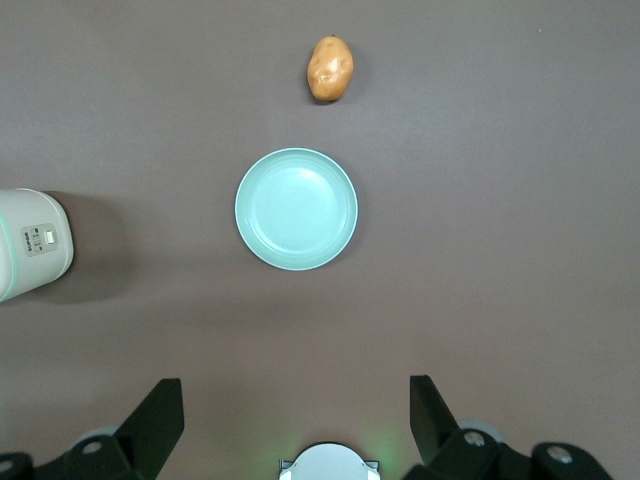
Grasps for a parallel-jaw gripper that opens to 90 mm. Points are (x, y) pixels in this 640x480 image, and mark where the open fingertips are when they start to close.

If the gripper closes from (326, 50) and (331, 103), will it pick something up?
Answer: No

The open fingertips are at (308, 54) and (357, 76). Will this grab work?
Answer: Yes

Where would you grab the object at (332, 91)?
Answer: [[304, 61], [356, 82]]

